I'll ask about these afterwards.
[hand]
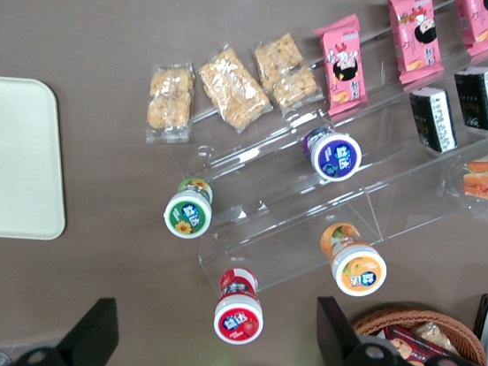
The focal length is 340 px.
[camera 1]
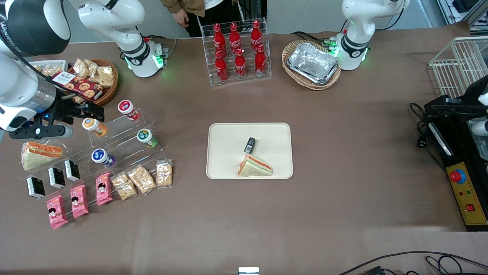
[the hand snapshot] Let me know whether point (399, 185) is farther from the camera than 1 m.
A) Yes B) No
B
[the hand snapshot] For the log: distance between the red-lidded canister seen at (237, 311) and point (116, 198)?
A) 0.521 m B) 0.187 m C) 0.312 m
C
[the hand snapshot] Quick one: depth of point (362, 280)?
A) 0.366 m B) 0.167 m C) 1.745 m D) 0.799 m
A
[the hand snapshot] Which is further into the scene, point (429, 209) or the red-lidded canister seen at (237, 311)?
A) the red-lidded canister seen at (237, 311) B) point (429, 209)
B
